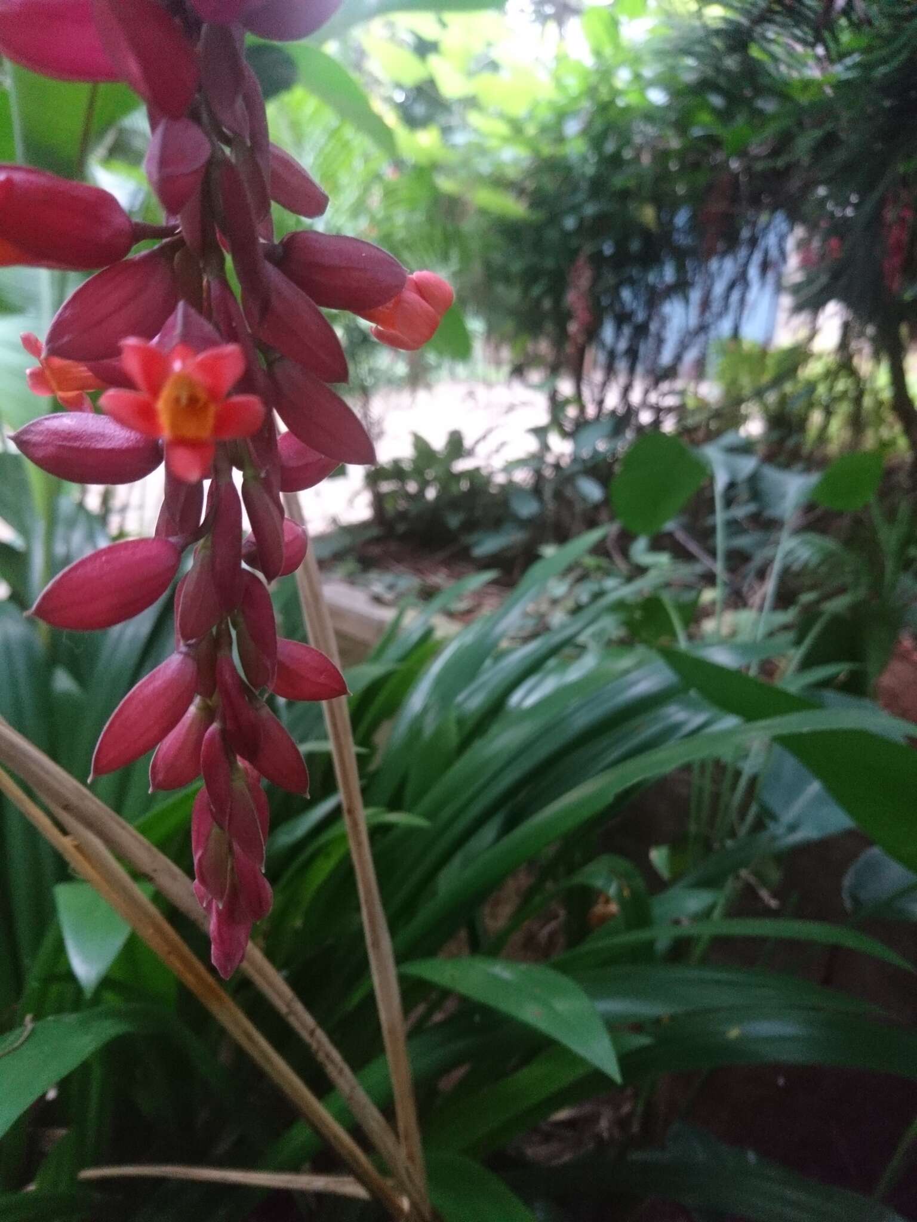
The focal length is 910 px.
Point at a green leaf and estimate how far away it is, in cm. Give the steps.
Position in the image: (528, 1002)
Edges: (409, 963), (612, 1044)
Size in the image = sqrt((612 - 409)**2 + (1044 - 963)**2) = 219 px
Physical size ~ 11.3 cm
Depth = focal length * physical size / size in the image = 910 * 11.3 / 219 = 47.0 cm
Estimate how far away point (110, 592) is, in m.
0.250
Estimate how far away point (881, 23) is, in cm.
53.1
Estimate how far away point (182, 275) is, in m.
0.233
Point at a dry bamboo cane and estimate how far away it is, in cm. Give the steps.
Position in the image: (362, 864)
Edges: (289, 493), (425, 1211)
Size in the image = sqrt((425 - 289)**2 + (1211 - 493)**2) = 731 px
Physical size ~ 32.2 cm
Depth = focal length * physical size / size in the image = 910 * 32.2 / 731 = 40.1 cm
